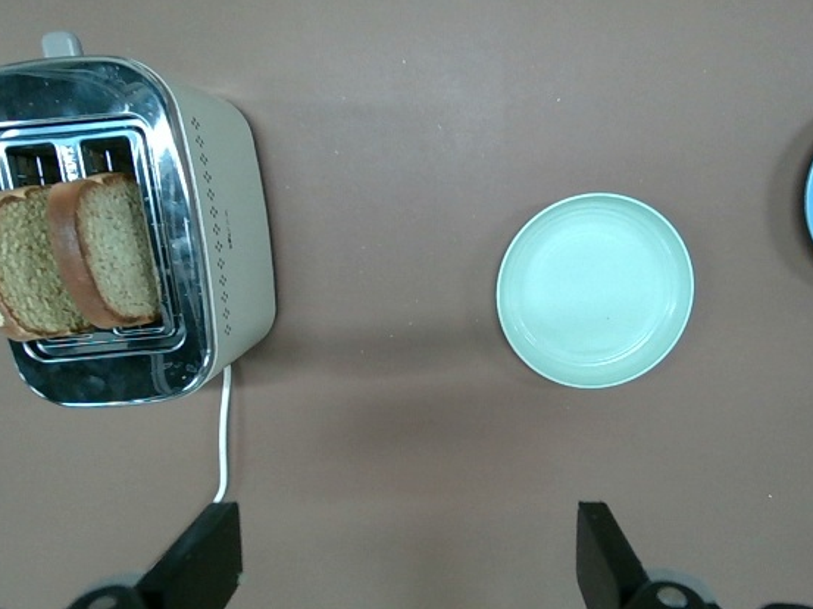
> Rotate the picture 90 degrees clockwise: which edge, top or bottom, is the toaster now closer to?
top
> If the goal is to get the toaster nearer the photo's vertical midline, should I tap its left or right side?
left
